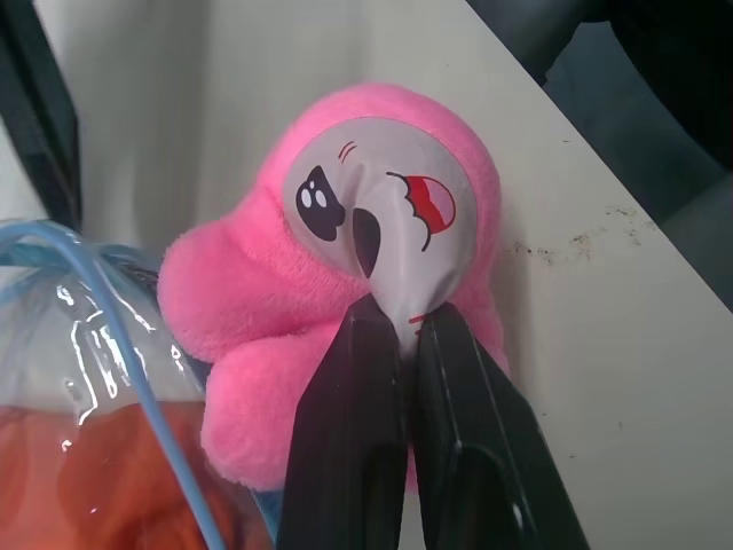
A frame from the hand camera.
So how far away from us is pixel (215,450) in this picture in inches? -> Approximately 3.6 inches
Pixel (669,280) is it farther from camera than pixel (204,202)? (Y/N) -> N
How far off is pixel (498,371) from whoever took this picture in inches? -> Approximately 2.8 inches
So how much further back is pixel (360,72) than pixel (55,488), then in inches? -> Approximately 1.8 inches
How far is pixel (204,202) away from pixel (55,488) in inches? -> Approximately 4.7 inches
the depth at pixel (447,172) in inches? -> Approximately 3.6 inches
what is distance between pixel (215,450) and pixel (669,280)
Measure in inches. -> Approximately 5.8 inches
